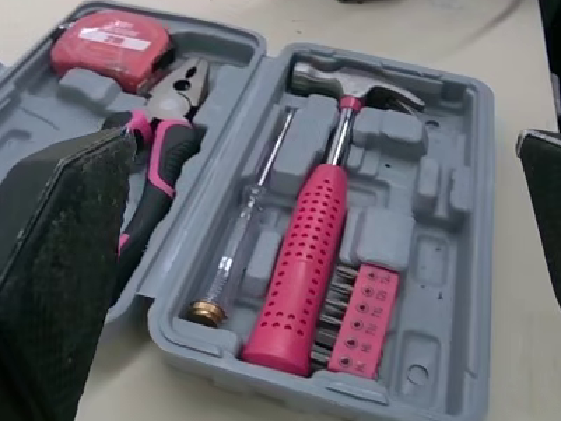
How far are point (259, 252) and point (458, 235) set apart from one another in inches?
3.49

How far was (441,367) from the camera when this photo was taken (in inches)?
7.79

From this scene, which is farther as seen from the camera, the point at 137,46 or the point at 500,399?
the point at 137,46

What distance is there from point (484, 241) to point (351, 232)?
0.182ft

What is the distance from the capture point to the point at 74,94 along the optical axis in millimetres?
285

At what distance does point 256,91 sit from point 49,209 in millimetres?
226

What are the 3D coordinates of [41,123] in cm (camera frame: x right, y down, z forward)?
(-12.3, -4.5, 28.1)

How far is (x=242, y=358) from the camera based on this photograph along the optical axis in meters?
0.192

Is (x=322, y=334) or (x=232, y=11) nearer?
(x=322, y=334)

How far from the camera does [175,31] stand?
315 mm

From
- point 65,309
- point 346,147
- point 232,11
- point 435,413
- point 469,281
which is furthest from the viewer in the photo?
point 232,11

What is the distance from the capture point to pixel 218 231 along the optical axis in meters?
0.227

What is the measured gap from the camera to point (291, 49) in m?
0.308

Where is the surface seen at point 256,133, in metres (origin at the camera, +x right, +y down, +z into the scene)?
(-0.012, -0.038, 0.265)

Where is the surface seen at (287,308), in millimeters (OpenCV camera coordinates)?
(2, 35, 202)

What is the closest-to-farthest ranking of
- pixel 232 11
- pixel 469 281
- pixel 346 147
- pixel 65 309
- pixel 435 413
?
pixel 65 309 → pixel 435 413 → pixel 469 281 → pixel 346 147 → pixel 232 11

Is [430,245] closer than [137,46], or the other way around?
[430,245]

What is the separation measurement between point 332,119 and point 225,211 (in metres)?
0.081

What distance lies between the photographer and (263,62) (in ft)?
0.997

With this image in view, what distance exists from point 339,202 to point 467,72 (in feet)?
0.550

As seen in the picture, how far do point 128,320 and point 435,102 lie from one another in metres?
0.200

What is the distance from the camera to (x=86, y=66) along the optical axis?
11.44 inches

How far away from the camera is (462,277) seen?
22.1cm
